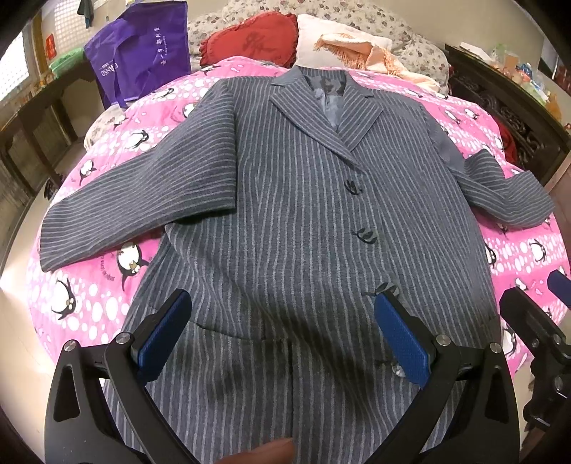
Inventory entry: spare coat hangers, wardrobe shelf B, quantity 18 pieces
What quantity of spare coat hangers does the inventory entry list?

18 pieces

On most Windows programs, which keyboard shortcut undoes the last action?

Ctrl+Z

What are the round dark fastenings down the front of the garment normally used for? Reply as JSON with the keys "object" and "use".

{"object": "buttons", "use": "fastening the front of a garment closed"}

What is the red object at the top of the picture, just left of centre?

A red cushion

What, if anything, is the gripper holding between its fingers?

The gripper doesn't appear to be holding anything.

Judge whether the long grey pinstriped coat near column 286, row 214 lies more than 30cm away from the camera.

no

